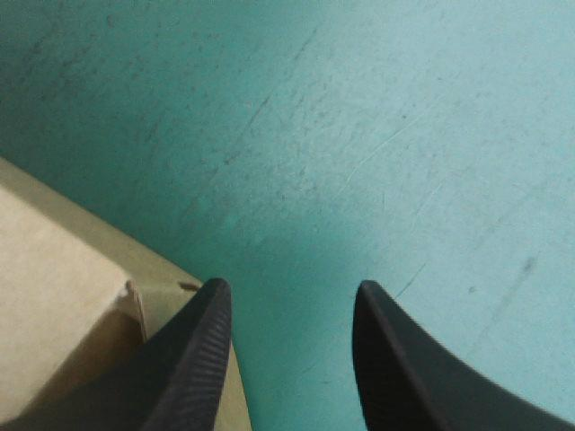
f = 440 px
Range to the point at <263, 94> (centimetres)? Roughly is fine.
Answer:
about 29 centimetres
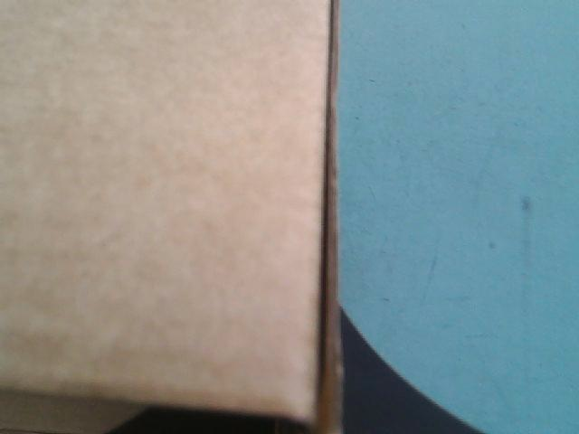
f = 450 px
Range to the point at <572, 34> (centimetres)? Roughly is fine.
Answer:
about 34 centimetres
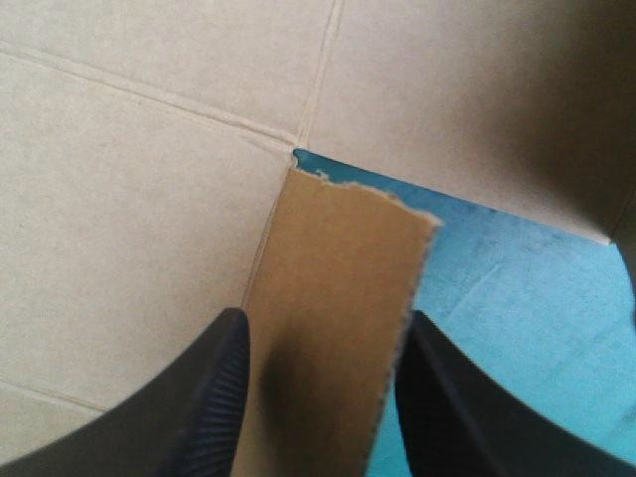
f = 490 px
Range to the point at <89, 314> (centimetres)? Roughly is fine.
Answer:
about 17 centimetres
